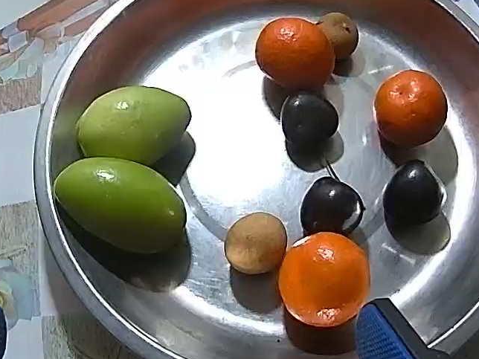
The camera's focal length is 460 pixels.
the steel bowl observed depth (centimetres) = 18.2
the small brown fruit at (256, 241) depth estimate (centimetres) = 17.8
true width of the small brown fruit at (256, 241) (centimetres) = 2.5
